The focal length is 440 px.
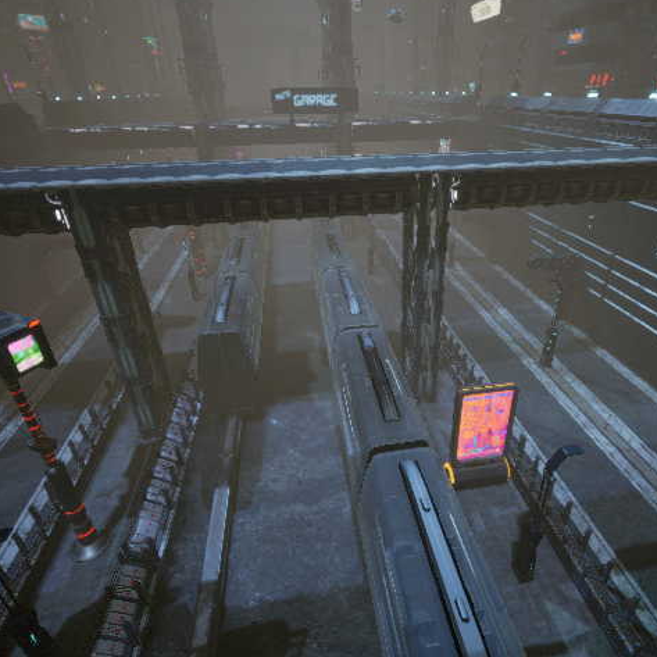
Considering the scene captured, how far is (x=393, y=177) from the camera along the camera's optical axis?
17.3m

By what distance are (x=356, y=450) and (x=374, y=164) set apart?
11445 mm

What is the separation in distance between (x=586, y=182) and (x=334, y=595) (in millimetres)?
19408

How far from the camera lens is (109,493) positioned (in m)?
19.7

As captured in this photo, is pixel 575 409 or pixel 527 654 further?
pixel 575 409

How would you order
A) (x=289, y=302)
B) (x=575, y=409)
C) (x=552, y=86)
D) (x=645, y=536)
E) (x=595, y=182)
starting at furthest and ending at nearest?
(x=552, y=86) > (x=289, y=302) > (x=575, y=409) > (x=595, y=182) > (x=645, y=536)

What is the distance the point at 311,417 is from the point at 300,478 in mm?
4432

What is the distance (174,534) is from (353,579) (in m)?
7.17

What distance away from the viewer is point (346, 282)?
25226 mm

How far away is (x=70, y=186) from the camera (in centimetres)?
1576

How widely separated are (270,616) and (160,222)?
1475 cm

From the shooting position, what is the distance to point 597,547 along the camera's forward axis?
15.2m

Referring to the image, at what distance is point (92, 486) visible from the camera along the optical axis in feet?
66.1

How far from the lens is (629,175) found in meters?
18.0

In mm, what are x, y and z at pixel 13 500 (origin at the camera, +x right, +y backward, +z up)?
(-12936, -19834, -7173)

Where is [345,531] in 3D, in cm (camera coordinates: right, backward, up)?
(77, -1816, -834)

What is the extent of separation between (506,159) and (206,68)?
4269 centimetres

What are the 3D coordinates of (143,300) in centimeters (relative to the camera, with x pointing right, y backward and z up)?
(-857, -2206, 130)

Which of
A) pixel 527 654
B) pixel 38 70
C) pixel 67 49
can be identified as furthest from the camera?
pixel 38 70

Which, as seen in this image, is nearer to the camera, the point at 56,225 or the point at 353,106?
the point at 56,225

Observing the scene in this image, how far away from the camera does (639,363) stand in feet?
78.8

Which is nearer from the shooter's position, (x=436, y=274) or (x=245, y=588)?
(x=245, y=588)

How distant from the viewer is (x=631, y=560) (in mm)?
14637
